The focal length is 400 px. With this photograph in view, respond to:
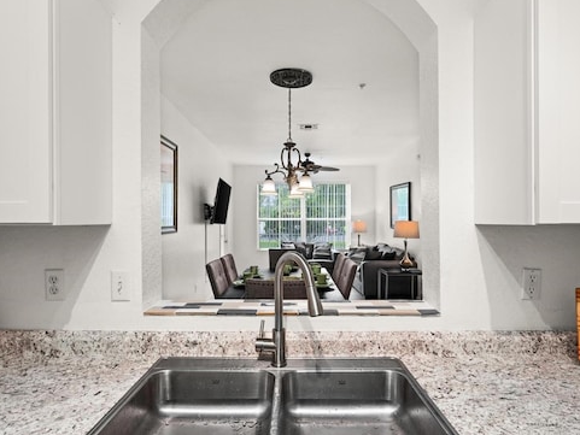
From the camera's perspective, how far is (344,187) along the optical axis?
9.18 metres

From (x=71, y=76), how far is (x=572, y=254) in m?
1.80

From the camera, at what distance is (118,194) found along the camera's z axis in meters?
1.47

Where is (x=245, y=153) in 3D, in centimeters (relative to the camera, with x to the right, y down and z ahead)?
(-81, -116, 730)

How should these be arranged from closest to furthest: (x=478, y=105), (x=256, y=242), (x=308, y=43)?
(x=478, y=105)
(x=308, y=43)
(x=256, y=242)

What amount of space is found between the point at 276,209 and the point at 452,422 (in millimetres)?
8248

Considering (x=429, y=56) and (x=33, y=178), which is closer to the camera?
(x=33, y=178)

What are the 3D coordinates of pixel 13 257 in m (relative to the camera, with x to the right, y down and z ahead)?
(-1.02, 0.15, 1.48)

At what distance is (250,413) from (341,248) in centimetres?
787

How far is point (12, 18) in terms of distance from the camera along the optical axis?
115 cm

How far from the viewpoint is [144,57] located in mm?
1518

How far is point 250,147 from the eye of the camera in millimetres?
6696

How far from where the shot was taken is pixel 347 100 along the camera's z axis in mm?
4107

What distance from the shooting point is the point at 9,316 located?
4.86 feet

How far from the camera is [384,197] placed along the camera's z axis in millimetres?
8305

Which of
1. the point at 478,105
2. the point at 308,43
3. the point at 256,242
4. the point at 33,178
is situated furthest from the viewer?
the point at 256,242

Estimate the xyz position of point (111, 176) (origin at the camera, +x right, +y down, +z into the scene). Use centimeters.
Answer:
(-65, -15, 146)

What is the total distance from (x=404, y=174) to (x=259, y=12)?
5.20 meters

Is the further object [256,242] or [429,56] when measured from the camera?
[256,242]

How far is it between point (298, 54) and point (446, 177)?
1.91 meters

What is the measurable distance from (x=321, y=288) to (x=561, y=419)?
236 cm

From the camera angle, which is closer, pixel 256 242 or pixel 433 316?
pixel 433 316

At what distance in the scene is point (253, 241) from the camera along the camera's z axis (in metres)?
9.00
